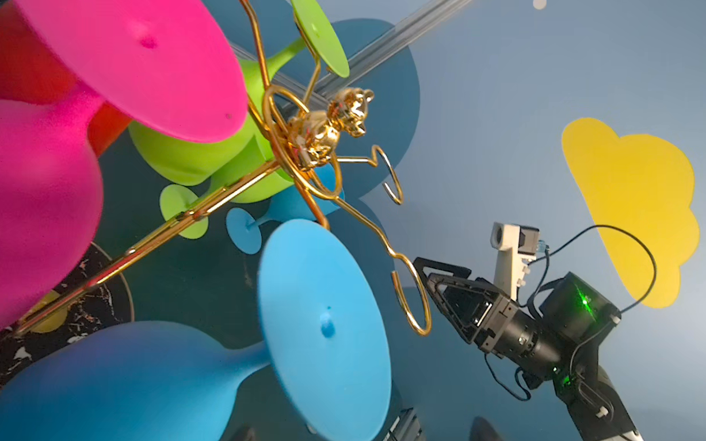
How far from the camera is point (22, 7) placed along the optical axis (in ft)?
0.272

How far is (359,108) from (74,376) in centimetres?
16.8

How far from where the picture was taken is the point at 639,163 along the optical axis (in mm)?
694

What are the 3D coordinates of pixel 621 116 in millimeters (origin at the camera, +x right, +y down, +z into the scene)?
(496, -178, 703)

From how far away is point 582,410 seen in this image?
0.434 meters

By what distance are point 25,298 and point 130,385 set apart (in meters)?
0.061

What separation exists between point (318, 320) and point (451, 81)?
0.788 metres

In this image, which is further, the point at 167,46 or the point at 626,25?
the point at 626,25

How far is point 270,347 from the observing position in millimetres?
109

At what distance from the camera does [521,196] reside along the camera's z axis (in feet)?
2.545

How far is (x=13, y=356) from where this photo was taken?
11.49 inches

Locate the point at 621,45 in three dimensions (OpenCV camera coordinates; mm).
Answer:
(494, -299, 699)

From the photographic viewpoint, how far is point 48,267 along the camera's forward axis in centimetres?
16.7

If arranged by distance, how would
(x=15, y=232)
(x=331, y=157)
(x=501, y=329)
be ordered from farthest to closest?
1. (x=501, y=329)
2. (x=331, y=157)
3. (x=15, y=232)

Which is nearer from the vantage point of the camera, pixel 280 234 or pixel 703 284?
pixel 280 234

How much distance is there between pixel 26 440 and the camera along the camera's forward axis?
158 mm

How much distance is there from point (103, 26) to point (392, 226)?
2.640 feet

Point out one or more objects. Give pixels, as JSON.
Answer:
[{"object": "gold wine glass rack", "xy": [327, 126]}]
